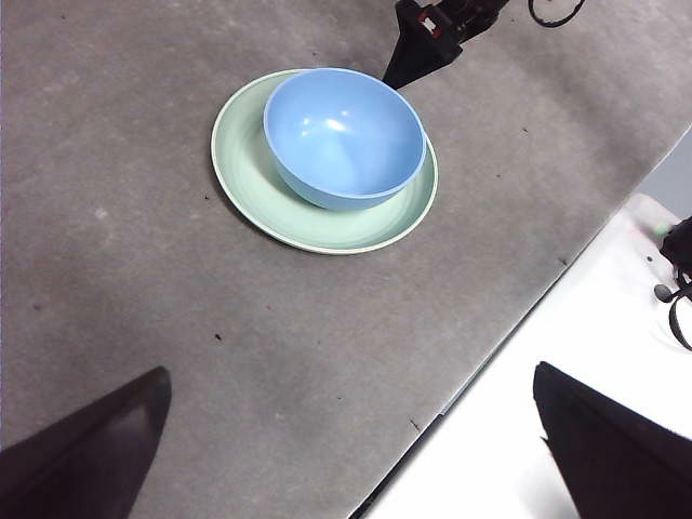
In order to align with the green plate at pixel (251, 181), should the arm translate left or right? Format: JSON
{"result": "left"}
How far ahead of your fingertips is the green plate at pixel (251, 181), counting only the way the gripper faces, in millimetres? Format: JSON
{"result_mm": 311}
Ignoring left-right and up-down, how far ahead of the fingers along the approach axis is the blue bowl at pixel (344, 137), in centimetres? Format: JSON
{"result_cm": 37.3}
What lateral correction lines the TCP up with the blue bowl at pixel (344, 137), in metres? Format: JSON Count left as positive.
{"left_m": 0.010}
